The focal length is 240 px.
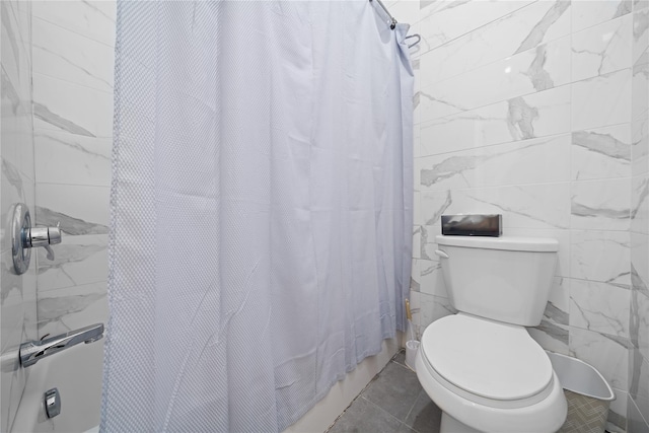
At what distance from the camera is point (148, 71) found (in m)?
0.47

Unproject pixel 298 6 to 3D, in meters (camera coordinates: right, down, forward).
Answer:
(-0.09, -0.69, 0.79)

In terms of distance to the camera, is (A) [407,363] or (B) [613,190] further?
(A) [407,363]

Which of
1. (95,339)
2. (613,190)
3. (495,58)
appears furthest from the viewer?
(495,58)

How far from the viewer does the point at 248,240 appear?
0.64 meters

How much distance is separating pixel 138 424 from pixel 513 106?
161cm

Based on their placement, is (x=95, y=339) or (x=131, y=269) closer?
(x=131, y=269)

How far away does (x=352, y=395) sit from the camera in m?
1.09

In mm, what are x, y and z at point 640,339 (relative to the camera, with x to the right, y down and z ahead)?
(1029, 400, 778)

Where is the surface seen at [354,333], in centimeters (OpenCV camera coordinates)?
(13, 51, 104)

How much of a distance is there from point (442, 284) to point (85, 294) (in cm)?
155

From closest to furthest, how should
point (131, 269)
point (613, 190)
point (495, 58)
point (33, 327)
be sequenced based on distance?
point (131, 269) < point (33, 327) < point (613, 190) < point (495, 58)

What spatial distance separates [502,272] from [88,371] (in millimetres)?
1573

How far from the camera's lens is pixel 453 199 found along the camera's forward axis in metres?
1.23

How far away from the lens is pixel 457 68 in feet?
3.97

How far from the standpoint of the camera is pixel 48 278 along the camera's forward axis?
80 centimetres

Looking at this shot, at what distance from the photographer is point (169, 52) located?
509 mm

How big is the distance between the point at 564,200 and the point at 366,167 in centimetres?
80

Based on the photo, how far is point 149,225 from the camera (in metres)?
0.47

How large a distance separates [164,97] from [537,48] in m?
1.41

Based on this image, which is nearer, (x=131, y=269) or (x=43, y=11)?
(x=131, y=269)

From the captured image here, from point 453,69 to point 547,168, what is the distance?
2.15 feet

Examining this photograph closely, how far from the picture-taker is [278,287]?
76cm
